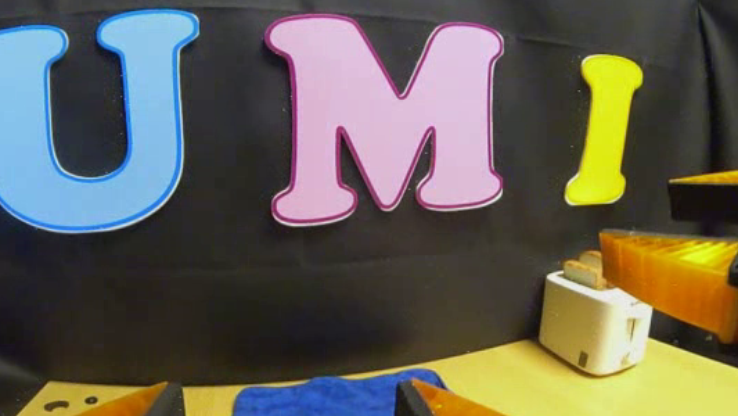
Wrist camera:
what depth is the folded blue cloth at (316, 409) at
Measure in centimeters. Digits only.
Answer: 57.3
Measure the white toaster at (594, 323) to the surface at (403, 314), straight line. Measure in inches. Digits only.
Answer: 12.3
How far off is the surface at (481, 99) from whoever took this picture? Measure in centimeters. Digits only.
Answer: 60.8
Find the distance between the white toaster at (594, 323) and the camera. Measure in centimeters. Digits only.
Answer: 62.1
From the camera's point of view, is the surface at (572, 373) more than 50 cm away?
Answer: Yes
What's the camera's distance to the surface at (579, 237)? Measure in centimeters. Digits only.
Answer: 74.9
